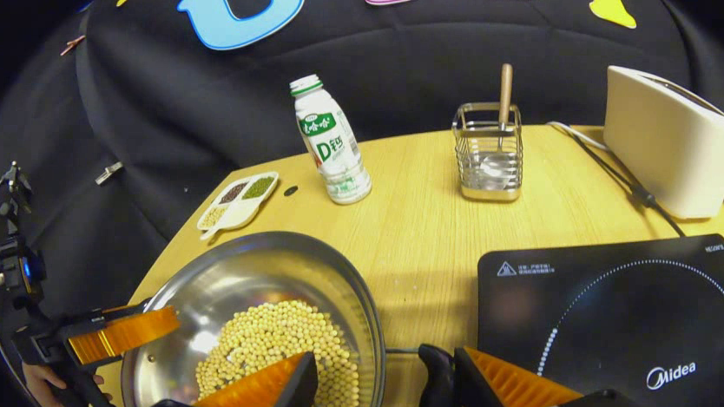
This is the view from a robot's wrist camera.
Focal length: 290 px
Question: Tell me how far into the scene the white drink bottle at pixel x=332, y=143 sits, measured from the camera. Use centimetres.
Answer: 35.0 centimetres

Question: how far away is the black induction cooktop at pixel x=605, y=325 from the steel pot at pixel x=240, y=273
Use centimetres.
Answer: 33.3 centimetres

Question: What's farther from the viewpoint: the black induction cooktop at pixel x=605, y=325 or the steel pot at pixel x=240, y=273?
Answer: the steel pot

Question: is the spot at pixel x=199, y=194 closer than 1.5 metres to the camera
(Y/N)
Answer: Y

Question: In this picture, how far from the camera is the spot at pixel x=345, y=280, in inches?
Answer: 8.2 inches

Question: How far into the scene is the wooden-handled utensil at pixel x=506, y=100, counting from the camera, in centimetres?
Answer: 30.8 centimetres

